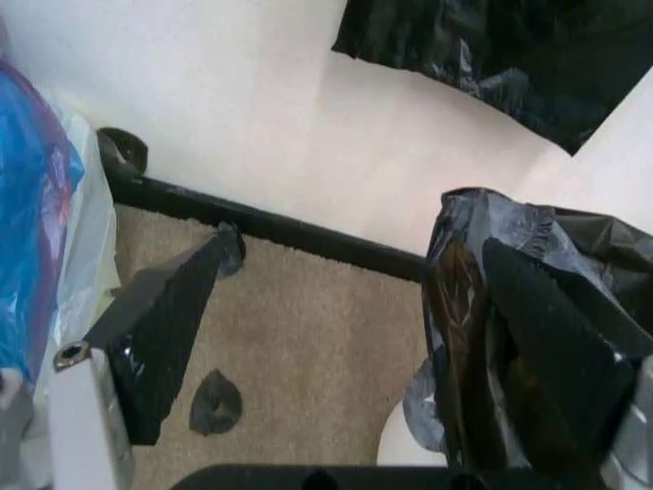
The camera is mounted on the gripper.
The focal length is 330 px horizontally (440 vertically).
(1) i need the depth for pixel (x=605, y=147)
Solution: Roughly 43.5 centimeters.
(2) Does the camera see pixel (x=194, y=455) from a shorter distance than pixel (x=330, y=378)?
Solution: Yes
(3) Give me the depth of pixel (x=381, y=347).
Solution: Somewhere near 55.6 centimeters.
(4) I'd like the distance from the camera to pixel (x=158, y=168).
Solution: Somewhere near 48.4 centimeters.
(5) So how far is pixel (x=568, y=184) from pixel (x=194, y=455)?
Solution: Around 58.3 centimeters.
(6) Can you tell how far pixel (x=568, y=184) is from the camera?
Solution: Its depth is about 47.7 centimeters.
